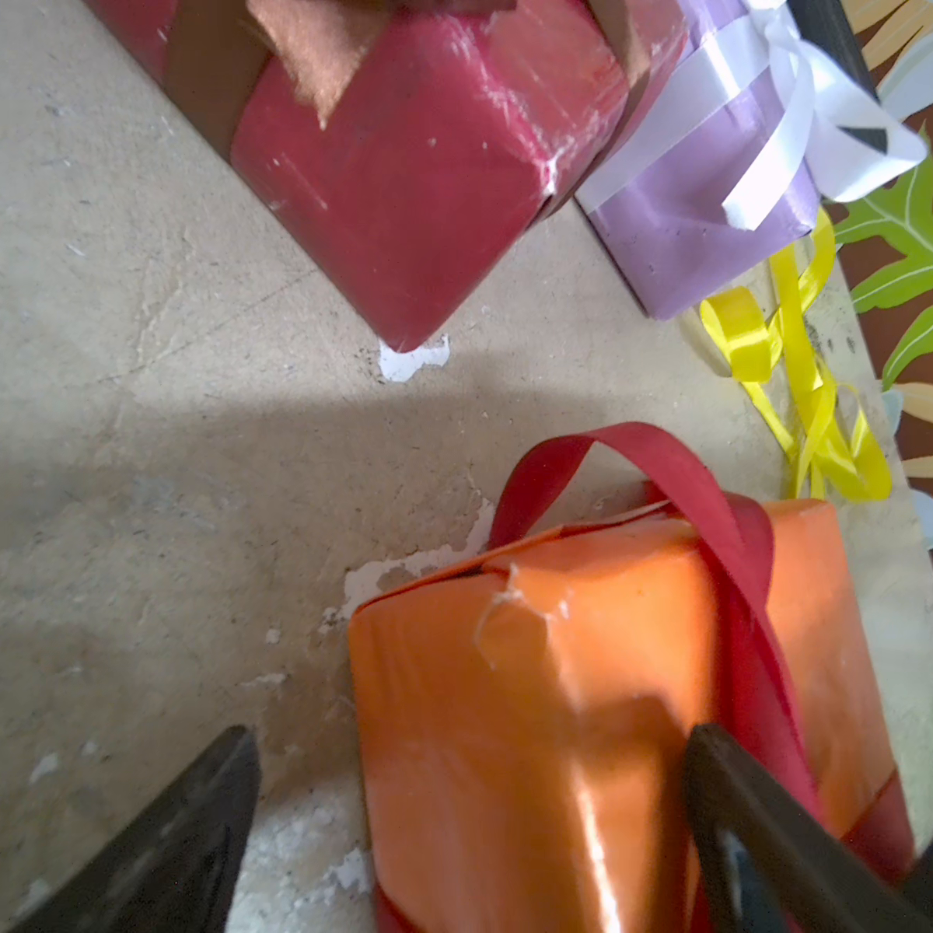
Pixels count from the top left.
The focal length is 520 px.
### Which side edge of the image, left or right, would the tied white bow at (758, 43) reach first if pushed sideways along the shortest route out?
Right.

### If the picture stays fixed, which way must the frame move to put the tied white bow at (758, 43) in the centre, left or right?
Right.

